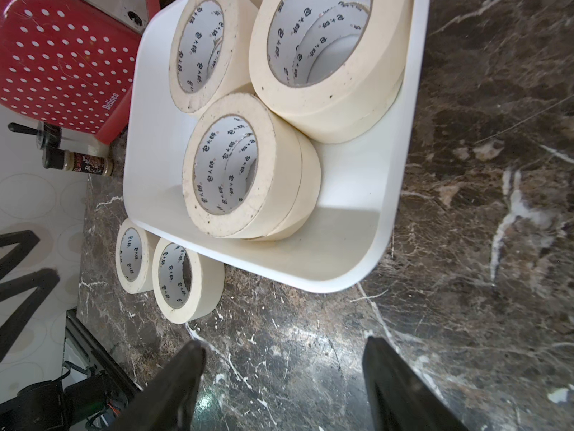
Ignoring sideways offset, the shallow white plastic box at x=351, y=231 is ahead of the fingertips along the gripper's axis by 12.7 centimetres.
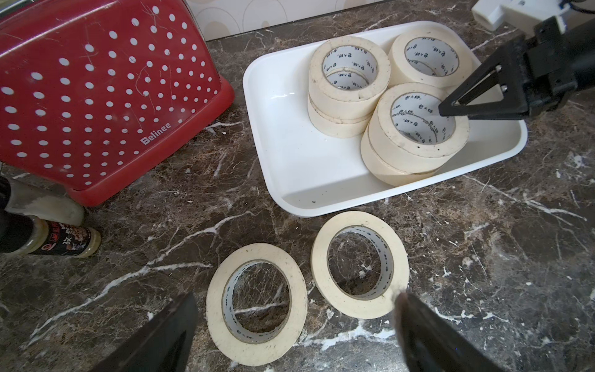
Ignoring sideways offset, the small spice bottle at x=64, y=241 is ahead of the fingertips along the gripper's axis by 13.3 centimetres.
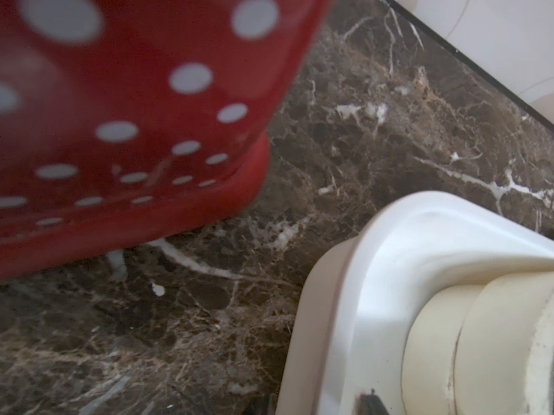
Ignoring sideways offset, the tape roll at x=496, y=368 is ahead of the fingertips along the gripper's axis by 3.5 centimetres.
